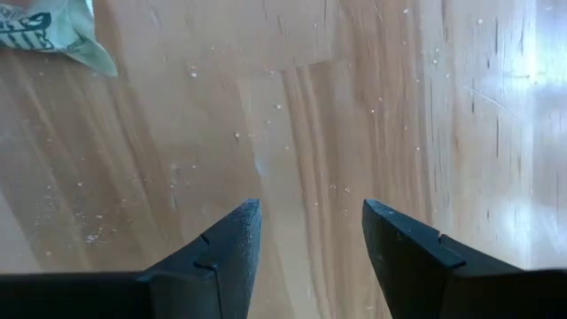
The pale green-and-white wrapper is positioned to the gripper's left.
